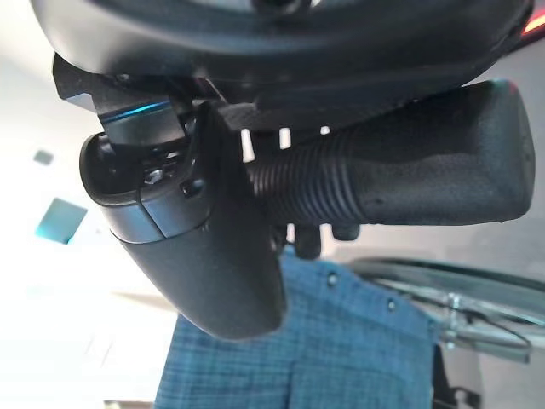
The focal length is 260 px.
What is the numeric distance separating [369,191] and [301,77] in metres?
0.030

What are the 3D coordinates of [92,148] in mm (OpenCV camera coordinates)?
(-42, -15, 61)

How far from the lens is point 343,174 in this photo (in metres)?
0.063

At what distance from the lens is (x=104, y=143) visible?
0.201ft

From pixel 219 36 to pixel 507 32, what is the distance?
0.161 feet

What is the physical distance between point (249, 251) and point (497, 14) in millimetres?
67

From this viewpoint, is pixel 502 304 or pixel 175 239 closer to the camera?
pixel 175 239

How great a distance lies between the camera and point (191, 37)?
0.135ft

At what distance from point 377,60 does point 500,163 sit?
0.106 ft

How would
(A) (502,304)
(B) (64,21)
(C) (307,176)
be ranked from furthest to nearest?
1. (A) (502,304)
2. (C) (307,176)
3. (B) (64,21)

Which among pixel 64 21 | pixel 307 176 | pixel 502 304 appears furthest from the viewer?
pixel 502 304

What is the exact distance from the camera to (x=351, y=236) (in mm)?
138

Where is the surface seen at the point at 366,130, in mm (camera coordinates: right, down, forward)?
(24, -20, 62)

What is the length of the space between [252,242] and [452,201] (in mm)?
47

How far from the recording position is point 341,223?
7.2cm

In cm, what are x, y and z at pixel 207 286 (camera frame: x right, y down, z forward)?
(-1.6, 2.0, 6.7)

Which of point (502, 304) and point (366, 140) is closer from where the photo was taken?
point (366, 140)

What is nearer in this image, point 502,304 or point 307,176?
point 307,176

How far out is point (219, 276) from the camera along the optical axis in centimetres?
6.5

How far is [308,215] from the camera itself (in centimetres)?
7.2

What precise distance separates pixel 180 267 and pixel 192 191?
2.1 centimetres

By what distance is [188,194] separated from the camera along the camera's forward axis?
5.2 centimetres

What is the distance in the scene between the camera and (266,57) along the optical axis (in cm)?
4.4
